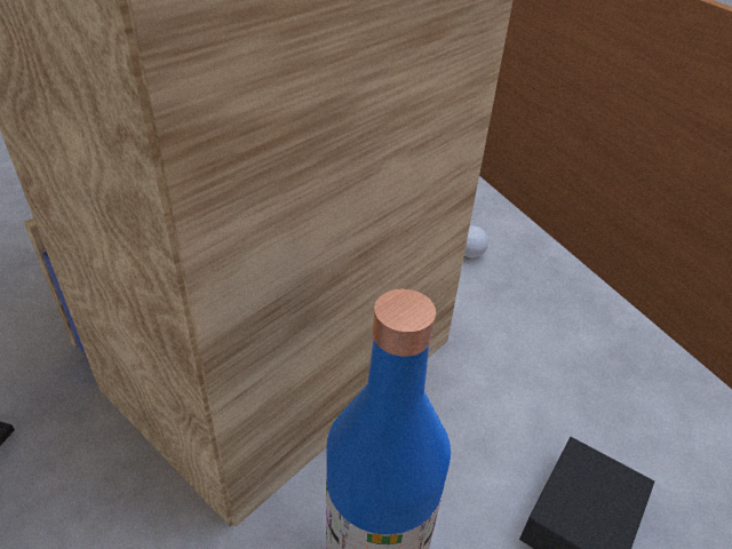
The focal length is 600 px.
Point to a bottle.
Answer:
[389,439]

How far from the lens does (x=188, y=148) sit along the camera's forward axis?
29.2 cm

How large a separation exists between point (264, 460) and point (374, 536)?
161mm

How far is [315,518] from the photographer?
0.523 meters

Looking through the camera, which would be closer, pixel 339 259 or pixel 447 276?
pixel 339 259

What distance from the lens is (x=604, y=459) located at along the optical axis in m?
0.534

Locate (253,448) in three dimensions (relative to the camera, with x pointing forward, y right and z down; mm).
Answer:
(475, -89, 137)

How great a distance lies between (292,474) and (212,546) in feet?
0.289

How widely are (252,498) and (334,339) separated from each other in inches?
6.15

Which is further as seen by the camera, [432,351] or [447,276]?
[432,351]

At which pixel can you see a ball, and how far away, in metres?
[476, 243], 0.781 metres

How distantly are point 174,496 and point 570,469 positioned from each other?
1.147ft

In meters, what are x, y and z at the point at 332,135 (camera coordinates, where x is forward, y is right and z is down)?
(0.367, -0.021, -0.085)

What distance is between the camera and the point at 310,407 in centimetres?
51.4

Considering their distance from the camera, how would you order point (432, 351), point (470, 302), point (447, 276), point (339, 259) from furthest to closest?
point (470, 302) > point (432, 351) > point (447, 276) > point (339, 259)

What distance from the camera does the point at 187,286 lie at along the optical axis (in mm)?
338

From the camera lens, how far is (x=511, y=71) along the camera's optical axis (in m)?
1.193

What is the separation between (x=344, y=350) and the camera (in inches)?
20.16

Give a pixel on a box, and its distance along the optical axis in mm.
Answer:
(588, 502), 501 mm

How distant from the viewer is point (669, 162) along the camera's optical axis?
92.2cm
